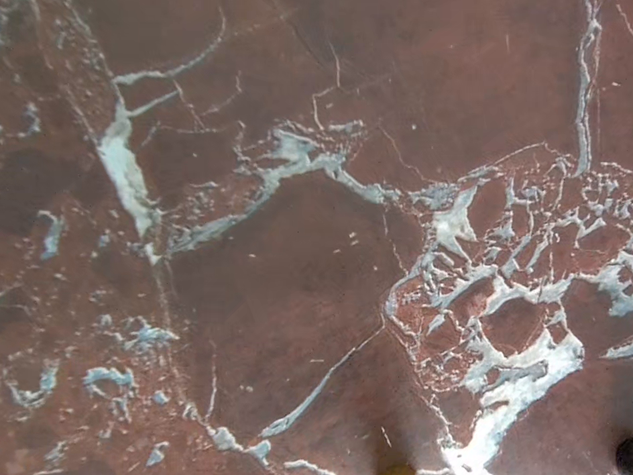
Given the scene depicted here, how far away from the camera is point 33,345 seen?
177mm

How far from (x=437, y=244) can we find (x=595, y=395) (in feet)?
0.29

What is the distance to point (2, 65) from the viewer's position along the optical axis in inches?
7.33

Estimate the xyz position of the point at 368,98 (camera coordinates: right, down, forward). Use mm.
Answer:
(22, -49, 179)

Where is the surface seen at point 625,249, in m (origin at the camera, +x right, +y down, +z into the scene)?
(0.129, 0.004, 0.168)

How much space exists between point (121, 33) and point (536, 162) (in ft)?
0.53

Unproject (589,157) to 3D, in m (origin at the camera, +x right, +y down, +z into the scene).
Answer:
(0.112, -0.031, 0.172)

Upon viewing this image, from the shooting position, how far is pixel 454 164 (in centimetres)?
17.5

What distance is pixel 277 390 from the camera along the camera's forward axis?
17.1 cm

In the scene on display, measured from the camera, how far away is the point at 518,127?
175 mm

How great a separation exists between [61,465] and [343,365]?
0.11m

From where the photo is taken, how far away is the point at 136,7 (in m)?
0.19

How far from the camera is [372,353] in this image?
0.17 meters

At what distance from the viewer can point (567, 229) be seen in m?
0.17

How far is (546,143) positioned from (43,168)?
0.19 m

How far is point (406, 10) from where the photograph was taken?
0.18m

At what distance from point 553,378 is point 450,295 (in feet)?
0.18

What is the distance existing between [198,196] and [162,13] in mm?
63
